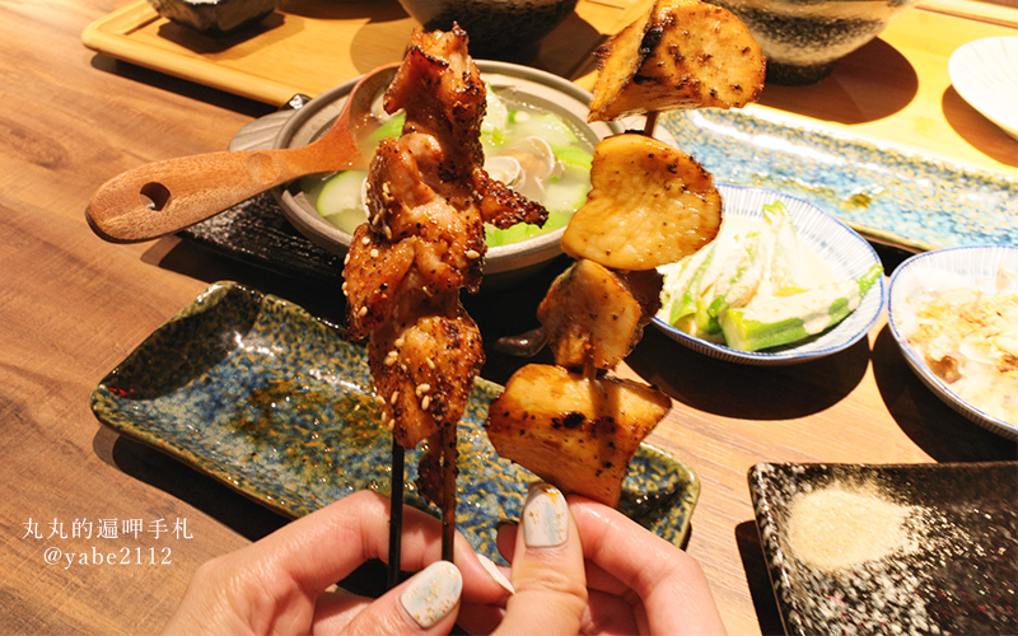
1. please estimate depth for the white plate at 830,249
approximately 317 mm
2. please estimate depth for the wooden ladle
approximately 271 mm
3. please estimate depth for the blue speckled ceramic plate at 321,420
approximately 267 mm
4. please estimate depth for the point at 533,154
approximately 344 mm
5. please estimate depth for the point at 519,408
approximately 177 mm
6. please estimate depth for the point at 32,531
approximately 236 mm
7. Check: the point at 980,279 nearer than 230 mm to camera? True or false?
false
